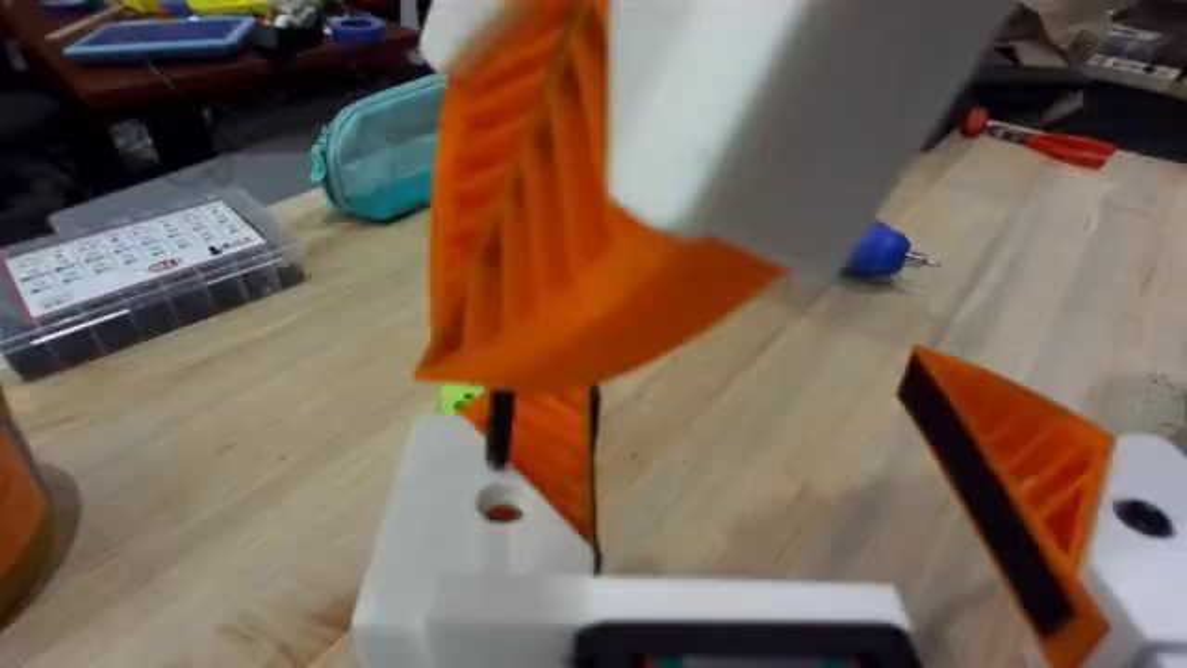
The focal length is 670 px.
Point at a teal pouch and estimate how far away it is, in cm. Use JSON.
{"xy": [381, 149], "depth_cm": 59.4}
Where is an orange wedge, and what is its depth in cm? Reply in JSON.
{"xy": [1011, 472], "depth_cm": 12.8}
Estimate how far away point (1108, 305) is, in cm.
52.6
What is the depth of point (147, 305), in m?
0.457
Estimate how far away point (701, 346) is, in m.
0.474
